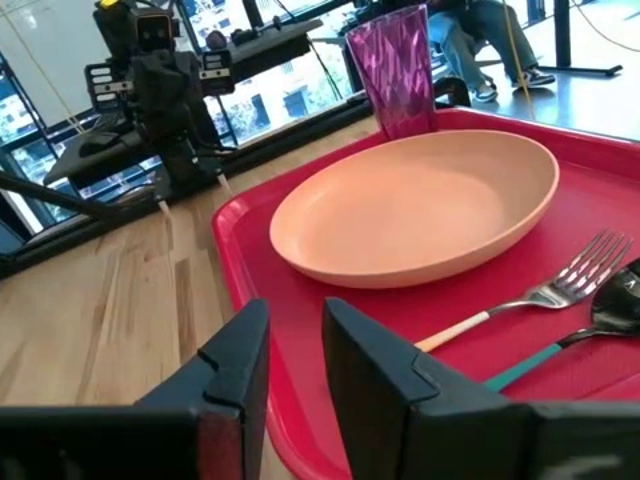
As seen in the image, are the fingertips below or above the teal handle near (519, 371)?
above

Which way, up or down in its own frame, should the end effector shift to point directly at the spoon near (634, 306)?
down

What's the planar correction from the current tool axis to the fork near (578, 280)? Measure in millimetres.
198 millimetres right, then 67 millimetres down

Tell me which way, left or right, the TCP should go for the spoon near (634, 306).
right

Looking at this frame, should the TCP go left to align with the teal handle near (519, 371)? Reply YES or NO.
NO

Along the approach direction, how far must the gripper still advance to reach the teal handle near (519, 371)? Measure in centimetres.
10.2 centimetres

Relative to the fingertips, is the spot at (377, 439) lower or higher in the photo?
lower

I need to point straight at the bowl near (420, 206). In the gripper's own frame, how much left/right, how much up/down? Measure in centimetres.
14.6 centimetres right, then 6.0 centimetres down

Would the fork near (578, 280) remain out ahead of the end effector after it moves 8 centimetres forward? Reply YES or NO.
YES

